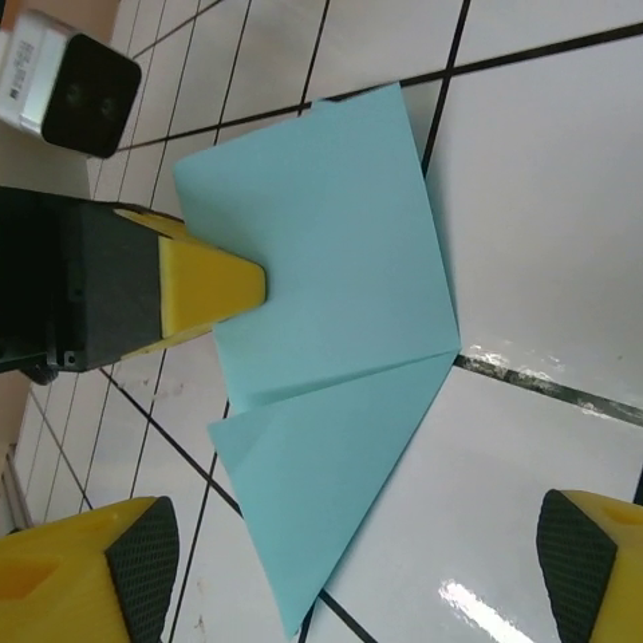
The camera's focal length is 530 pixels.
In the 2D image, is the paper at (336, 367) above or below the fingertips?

Above.

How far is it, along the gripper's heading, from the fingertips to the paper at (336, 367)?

About 97 millimetres.

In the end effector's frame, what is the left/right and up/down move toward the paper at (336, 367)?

6 millimetres to the left and 27 millimetres down.

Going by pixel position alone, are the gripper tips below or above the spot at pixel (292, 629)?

Above.

